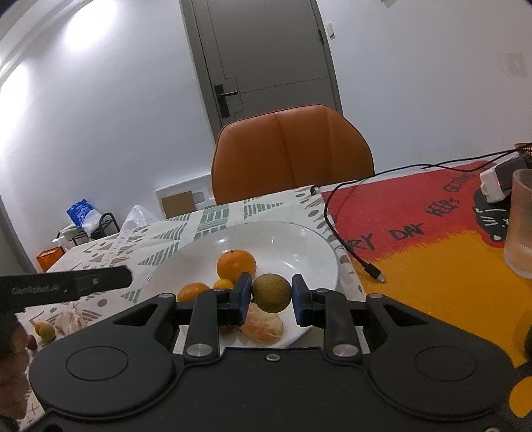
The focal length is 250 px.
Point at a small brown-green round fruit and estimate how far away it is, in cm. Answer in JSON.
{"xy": [272, 290], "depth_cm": 11.6}
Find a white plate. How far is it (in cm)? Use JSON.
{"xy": [287, 249], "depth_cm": 27.9}
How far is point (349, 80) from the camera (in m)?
1.273
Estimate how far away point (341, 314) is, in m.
0.077
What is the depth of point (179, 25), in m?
1.208
